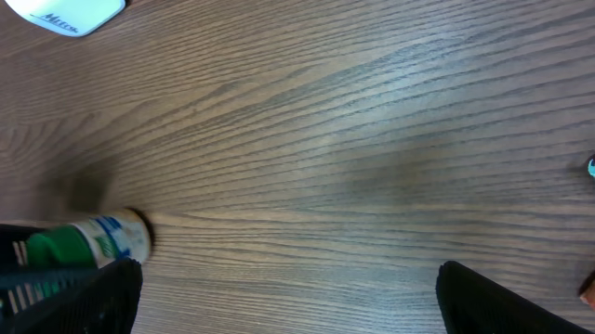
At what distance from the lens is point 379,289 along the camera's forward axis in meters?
0.253

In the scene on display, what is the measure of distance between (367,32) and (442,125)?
90 mm

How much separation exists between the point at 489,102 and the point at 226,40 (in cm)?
21.8

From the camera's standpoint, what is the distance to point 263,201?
28.0 cm

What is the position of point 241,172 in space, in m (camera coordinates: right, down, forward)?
(-0.050, 0.006, 0.283)

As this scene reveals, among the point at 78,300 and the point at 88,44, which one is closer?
the point at 78,300

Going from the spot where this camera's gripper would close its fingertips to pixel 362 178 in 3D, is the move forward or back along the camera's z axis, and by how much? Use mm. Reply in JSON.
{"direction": "forward", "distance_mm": 151}

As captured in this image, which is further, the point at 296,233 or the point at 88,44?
the point at 88,44

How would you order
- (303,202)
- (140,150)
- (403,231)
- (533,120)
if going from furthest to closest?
(140,150), (303,202), (403,231), (533,120)

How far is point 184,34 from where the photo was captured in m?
0.284

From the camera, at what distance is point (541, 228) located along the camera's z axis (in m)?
0.208

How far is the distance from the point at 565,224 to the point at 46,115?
0.524 metres

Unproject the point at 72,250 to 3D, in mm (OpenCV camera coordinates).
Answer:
(-191, 73, 257)

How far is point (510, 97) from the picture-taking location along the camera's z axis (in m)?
0.204

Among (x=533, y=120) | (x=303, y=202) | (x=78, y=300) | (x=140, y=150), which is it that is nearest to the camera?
(x=78, y=300)

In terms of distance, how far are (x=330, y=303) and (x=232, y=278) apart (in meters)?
0.101

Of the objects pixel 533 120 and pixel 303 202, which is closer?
pixel 533 120

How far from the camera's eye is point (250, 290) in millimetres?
298

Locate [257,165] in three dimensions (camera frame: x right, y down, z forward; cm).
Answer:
(-3.5, 0.0, 27.7)

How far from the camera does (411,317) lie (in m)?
0.247

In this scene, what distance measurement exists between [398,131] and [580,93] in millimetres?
113

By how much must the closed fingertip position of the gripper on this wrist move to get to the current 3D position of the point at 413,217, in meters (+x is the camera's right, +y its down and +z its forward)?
(0.093, 0.006, 0.142)

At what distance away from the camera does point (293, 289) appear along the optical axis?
0.923 ft

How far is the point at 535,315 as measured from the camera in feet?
0.200

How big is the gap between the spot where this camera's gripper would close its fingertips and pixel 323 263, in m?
0.182

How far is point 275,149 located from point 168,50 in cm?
14.7

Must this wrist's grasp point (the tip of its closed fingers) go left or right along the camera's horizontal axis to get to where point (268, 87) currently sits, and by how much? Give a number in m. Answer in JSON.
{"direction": "left", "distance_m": 0.023}
